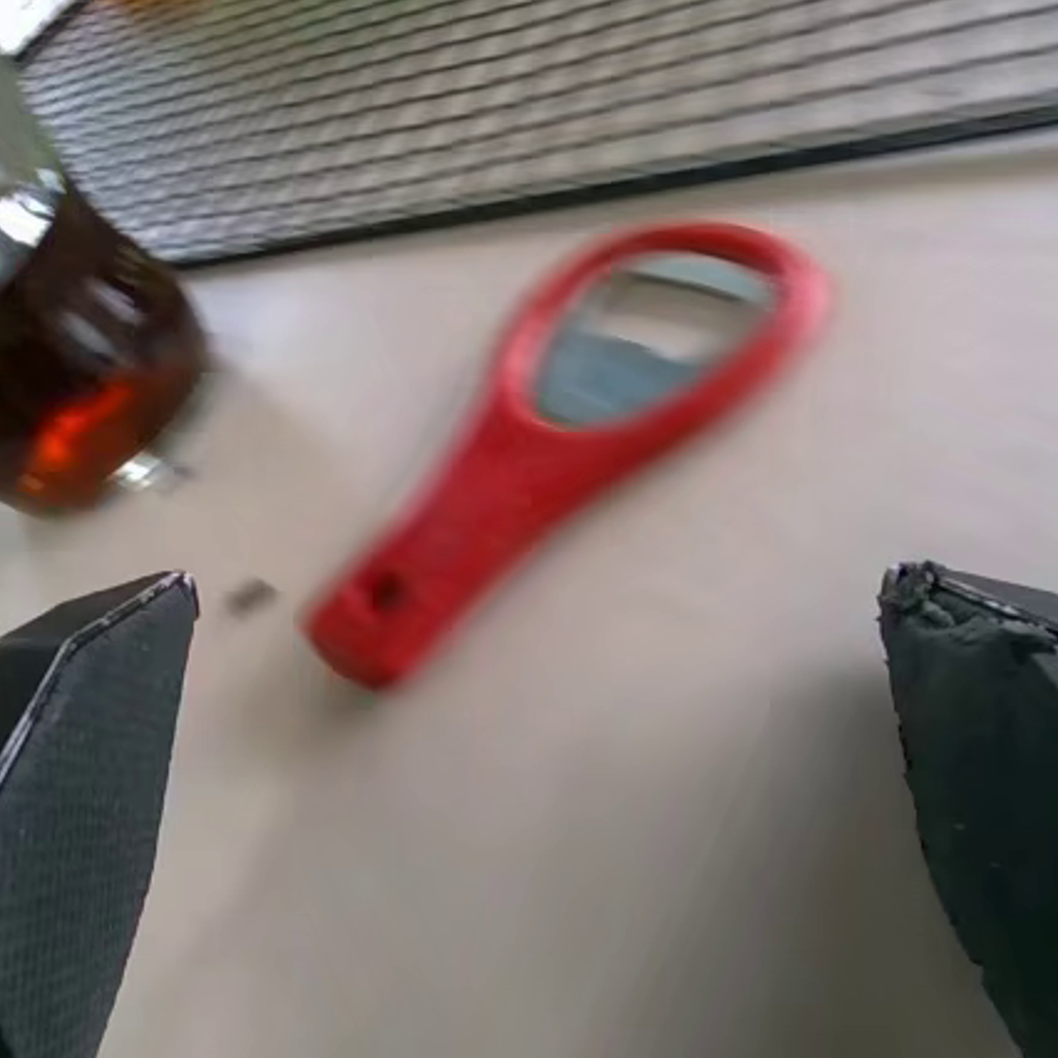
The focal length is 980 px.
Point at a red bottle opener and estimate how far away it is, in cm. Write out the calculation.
Pixel: (520, 468)
Endpoints: (313, 610), (773, 238)
Size in pixels = √((773 − 313)² + (610 − 238)²) = 592 px
True size ≈ 8.3 cm
Depth = focal length × true size ÷ size in pixels = 980 × 8.3 ÷ 592 = 13.7 cm
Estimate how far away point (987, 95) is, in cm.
14.1
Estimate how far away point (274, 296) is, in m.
0.194
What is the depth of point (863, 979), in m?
0.083
